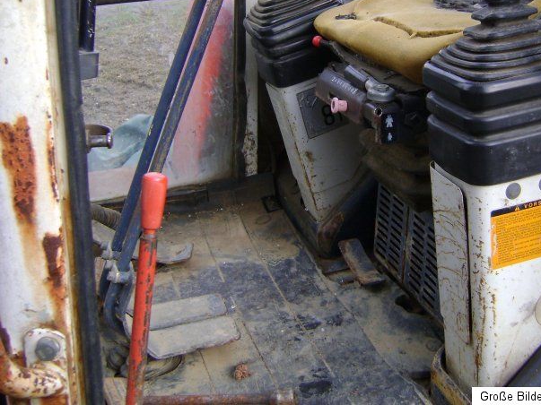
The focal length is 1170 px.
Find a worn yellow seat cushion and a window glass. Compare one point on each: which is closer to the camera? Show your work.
Worn yellow seat cushion: at (432, 30), depth ≈ 178.1 cm
Window glass: at (142, 88), depth ≈ 227.3 cm
Comparison: 178.1 < 227.3
Answer: worn yellow seat cushion
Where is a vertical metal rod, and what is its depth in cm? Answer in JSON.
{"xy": [166, 141], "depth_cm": 162.5}
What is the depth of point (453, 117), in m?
1.556
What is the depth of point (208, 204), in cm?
237.4
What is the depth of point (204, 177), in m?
2.375
